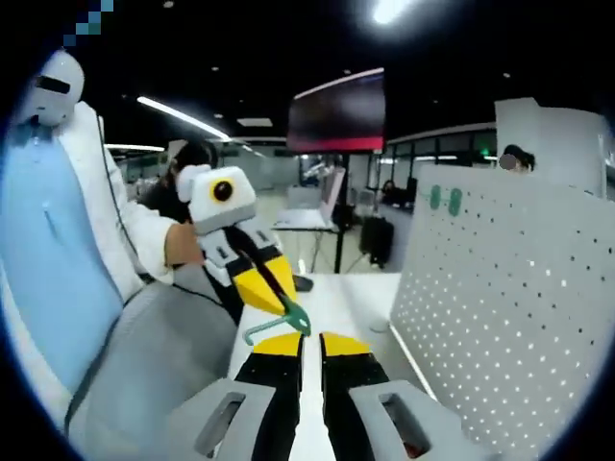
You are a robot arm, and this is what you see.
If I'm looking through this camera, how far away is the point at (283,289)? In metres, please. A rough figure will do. 0.15 metres
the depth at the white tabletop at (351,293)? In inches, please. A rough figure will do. 23 inches
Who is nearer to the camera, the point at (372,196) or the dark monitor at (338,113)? The dark monitor at (338,113)
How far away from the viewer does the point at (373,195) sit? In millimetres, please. 4652 millimetres
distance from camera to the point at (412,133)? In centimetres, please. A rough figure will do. 400 centimetres
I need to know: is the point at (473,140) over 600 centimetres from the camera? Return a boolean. False
